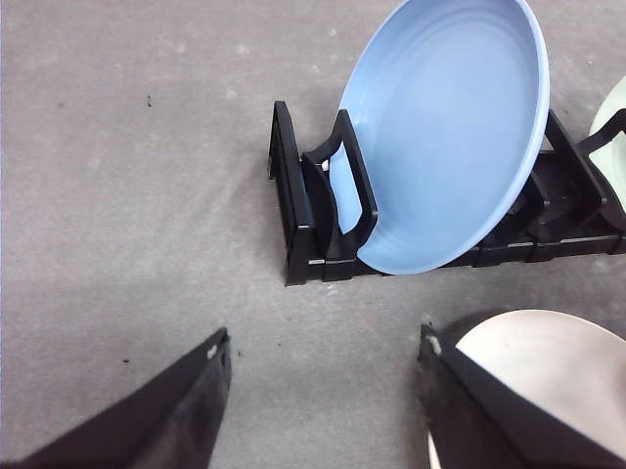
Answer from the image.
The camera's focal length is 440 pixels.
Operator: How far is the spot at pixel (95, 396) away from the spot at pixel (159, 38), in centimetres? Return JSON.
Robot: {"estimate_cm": 38}
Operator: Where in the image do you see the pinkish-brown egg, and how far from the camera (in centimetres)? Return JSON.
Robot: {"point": null, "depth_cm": null}
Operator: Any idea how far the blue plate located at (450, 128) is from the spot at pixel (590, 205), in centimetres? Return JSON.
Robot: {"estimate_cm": 14}
